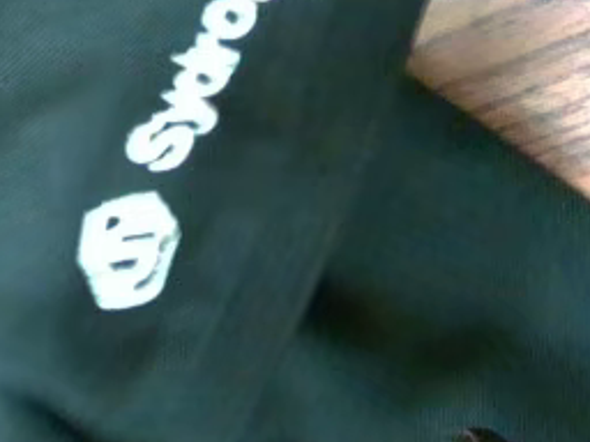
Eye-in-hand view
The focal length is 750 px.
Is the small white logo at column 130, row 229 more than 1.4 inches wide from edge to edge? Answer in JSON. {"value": false}
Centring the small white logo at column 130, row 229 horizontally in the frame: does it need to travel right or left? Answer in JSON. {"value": "right"}
